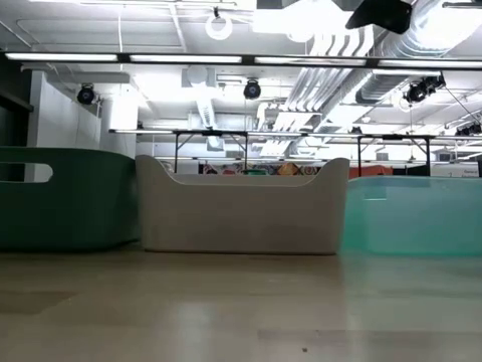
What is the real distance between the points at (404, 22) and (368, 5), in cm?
6.1
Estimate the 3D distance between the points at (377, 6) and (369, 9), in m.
0.010
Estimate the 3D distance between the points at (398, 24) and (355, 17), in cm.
9.5
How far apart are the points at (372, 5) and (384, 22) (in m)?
0.066
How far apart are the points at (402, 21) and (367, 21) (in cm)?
6.4
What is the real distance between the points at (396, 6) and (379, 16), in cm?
2.2
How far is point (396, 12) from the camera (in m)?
0.413
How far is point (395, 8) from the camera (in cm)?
40.7
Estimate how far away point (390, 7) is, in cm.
40.4
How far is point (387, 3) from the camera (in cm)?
40.8
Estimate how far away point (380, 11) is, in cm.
40.4
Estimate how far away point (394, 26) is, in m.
0.460
